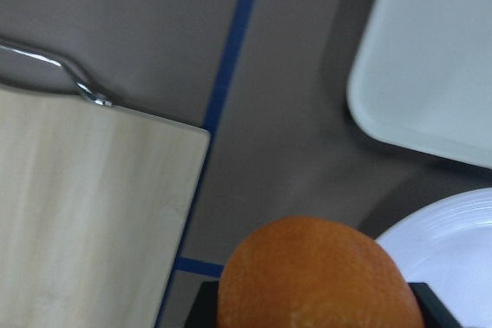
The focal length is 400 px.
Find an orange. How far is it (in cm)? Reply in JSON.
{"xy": [311, 293], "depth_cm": 10.9}
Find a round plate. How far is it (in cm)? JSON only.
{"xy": [481, 246], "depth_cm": 27.0}
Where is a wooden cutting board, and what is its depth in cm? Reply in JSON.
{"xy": [99, 180], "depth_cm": 23.6}
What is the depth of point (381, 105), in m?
0.253
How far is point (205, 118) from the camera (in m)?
0.246
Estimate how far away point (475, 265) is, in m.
0.281
